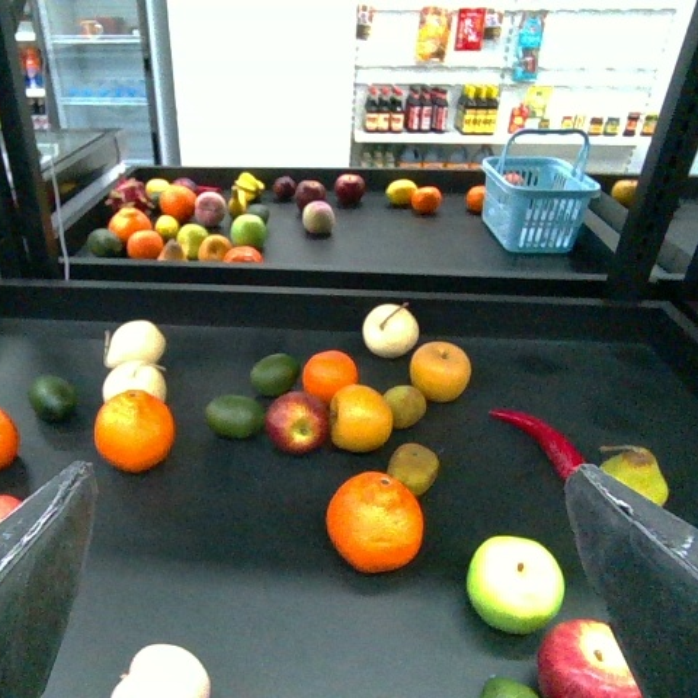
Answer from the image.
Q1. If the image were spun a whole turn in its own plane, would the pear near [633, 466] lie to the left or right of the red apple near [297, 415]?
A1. Right.

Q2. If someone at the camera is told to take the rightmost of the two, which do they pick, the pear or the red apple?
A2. The pear.

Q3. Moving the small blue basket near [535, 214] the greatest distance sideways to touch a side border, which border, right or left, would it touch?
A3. Left.

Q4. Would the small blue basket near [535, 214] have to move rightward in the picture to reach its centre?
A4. No.

